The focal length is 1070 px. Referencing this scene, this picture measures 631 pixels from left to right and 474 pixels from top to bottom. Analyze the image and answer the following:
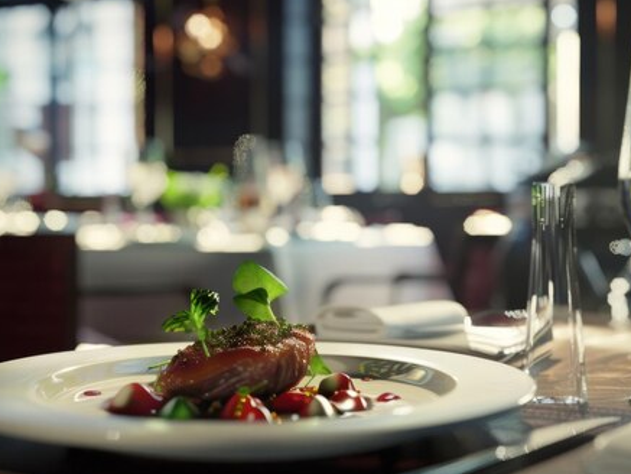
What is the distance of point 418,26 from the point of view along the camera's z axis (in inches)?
314

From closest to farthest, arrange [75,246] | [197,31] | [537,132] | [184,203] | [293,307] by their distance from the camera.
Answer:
[75,246] → [293,307] → [184,203] → [537,132] → [197,31]

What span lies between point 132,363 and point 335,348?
0.18 meters

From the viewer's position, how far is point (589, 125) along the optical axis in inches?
287

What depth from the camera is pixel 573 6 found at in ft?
24.1

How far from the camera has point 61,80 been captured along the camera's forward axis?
1016cm

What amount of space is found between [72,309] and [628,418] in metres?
2.42

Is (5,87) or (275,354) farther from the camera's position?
(5,87)

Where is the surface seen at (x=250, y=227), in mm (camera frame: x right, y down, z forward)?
(-259, -37, 4260)

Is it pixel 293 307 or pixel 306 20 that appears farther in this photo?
pixel 306 20

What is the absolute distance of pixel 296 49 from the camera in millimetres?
8658

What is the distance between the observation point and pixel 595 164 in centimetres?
702

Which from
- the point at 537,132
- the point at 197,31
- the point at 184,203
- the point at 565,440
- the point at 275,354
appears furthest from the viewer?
the point at 197,31

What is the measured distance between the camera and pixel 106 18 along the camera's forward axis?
9.87m

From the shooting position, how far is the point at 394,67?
8135 mm

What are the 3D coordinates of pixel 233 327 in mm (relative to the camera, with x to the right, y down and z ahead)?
(-60, 66, 785)

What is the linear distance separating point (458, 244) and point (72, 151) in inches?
247

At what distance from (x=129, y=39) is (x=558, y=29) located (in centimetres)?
409

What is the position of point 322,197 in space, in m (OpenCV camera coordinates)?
(0.04, -0.20, 5.27)

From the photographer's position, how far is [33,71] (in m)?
10.3

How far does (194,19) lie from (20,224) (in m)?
4.09

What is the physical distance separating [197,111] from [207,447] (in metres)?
8.80

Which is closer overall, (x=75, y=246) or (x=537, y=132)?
(x=75, y=246)
